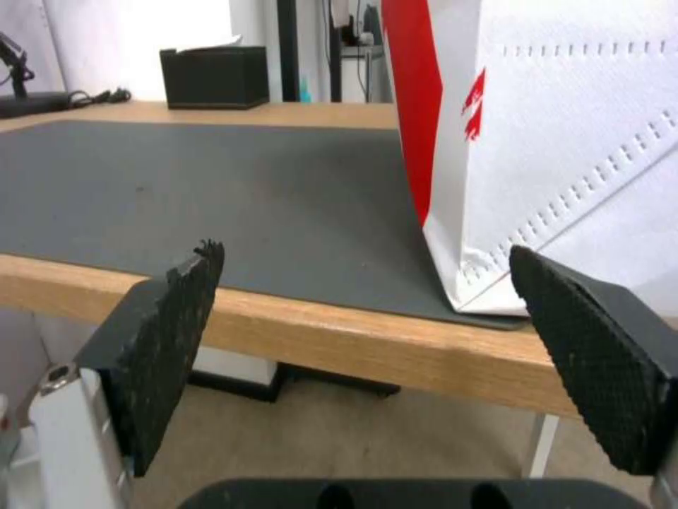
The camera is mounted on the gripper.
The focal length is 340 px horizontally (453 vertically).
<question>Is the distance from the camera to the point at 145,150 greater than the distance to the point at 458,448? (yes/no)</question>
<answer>no</answer>
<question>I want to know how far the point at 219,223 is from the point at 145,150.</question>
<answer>approx. 279 mm</answer>
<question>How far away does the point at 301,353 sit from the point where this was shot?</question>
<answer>approx. 220 mm</answer>
